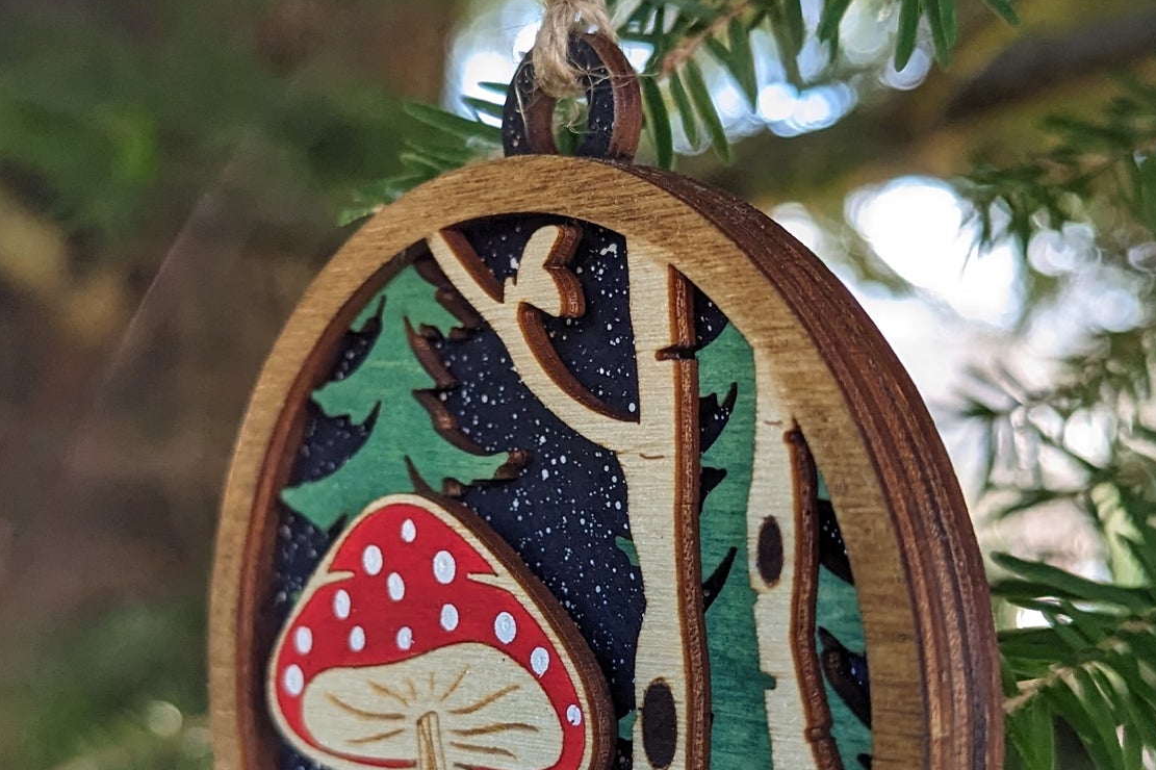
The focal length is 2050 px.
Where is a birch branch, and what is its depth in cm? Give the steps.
Position in the image: (528, 331)
Opposite edges: (447, 229), (617, 451)
Span in the image = √((617 - 447)² + (451 - 229)²) = 280 px
Real span ≈ 2.3 cm
Distance from the camera = focal length × real span / span in the image = 2050 × 2.3 / 280 = 16.8 cm
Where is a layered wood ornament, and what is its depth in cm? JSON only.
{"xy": [602, 688], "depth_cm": 16.5}
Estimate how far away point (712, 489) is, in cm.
15.8
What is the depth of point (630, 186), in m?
0.159
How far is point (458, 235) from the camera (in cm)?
17.5
